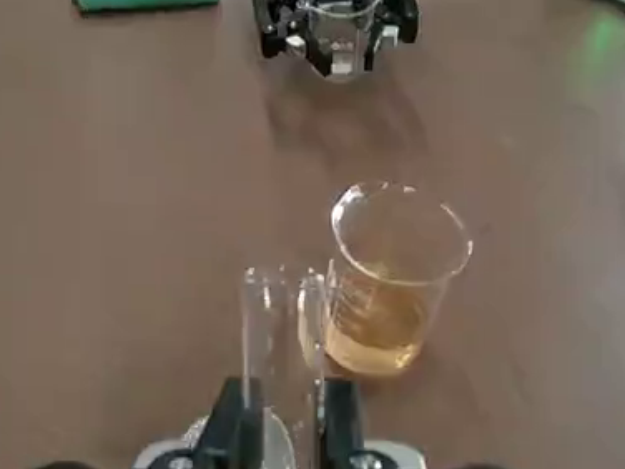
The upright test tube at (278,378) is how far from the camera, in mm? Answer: 132
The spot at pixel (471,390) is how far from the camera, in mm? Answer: 406
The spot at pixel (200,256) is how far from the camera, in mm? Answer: 448
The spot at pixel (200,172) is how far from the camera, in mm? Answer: 505
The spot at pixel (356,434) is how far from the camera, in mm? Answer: 124
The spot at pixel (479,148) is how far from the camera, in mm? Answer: 576
